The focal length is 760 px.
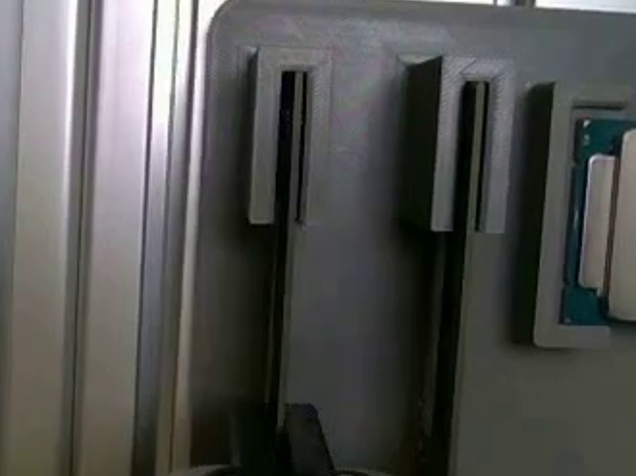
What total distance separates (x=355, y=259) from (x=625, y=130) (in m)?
0.064

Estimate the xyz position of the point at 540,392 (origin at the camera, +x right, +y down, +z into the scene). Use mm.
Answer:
(51, 36, 186)

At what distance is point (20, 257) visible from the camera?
17.1cm

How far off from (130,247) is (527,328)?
9.3 centimetres

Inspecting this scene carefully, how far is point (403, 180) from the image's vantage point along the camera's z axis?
175 millimetres

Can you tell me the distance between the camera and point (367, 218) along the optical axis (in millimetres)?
175

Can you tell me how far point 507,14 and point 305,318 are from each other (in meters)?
0.082

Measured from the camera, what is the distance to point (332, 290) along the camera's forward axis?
0.575 ft

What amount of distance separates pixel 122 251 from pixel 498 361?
91mm

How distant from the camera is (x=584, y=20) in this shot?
0.179 metres

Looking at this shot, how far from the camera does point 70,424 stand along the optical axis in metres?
0.178

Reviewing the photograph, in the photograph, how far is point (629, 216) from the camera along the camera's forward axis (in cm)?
17.1

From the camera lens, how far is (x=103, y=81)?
0.559 ft

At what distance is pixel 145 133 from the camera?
0.173m

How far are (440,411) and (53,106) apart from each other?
11.2 cm

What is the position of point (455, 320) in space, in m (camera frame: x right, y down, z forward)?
(0.029, 0.018, 0.167)

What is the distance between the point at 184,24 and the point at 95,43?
0.021 meters

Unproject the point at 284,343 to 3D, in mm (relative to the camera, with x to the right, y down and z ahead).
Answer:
(-7, 22, 162)
